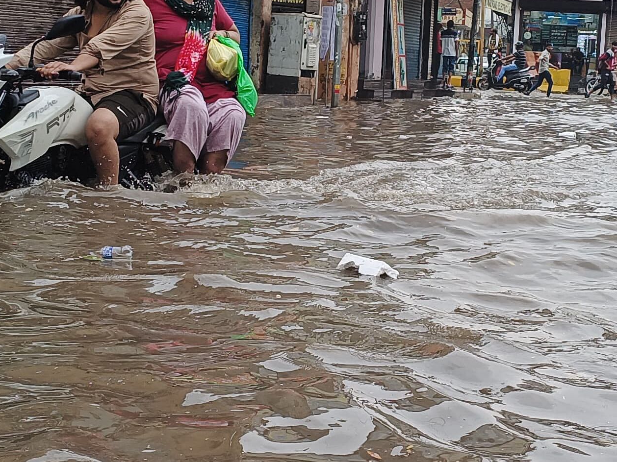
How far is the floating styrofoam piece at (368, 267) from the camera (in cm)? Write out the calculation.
Opposite edges: (340, 260), (398, 274)
Physical size ≈ 23.6 cm
Size in the image = sqrt((398 - 340)^2 + (274 - 260)^2) = 60 px
Focal length ≈ 1000 px
Distance = focal length * physical size / size in the image = 1000 * 23.6 / 60 = 393.3 cm
